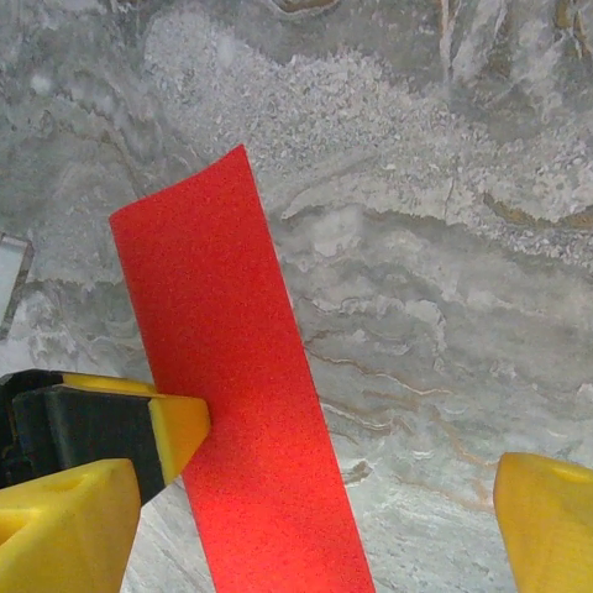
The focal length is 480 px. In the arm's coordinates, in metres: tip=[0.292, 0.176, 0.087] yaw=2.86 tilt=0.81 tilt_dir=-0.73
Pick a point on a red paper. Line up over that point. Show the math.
Red paper: at (201, 268)
Going straight down, the gripper lands at: (479, 390)
Error right in the image ≈ -0.136 m
Error up in the image ≈ 0.034 m
Image right, in the arm's axes = (cos(yaw), sin(yaw)) = (cos(2.86), sin(2.86)) = (-0.961, 0.278)
Image up, in the arm's axes = (-sin(yaw), cos(yaw)) = (-0.278, -0.961)
Move = error right · image right + error up · image up = -0.136 · (-0.961, 0.278) + 0.034 · (-0.278, -0.961) = (0.121, -0.070) m
Goal = tip + move = (0.292, 0.176) + (0.121, -0.070) = (0.413, 0.106) m
Length of the move = √(0.121² + (-0.070)²) = 0.140 m
Lined up before moving (within 0.02 m)? 0.140 ≥ 0.02, so no
